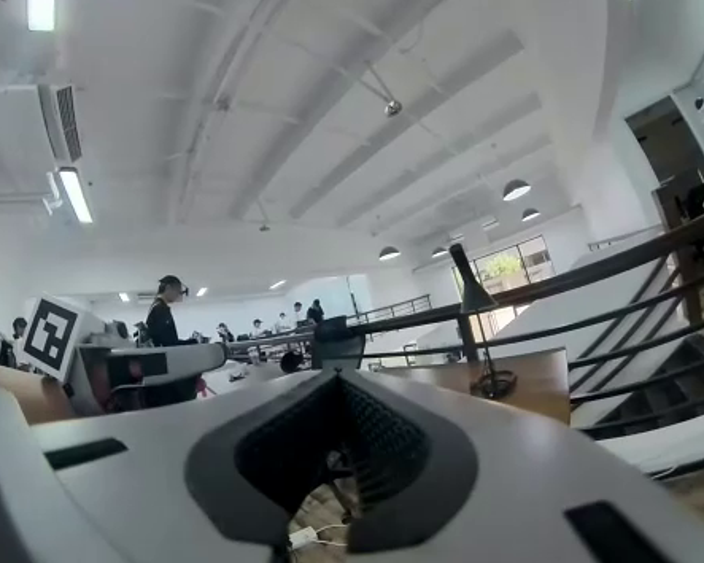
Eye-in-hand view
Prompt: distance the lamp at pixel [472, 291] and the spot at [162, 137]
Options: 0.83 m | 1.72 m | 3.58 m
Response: 3.58 m

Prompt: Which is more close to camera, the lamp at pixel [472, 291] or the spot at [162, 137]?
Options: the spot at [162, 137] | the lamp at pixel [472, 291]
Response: the lamp at pixel [472, 291]

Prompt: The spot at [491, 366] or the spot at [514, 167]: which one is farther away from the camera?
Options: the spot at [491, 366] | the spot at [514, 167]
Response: the spot at [514, 167]

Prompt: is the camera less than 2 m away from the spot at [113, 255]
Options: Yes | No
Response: No

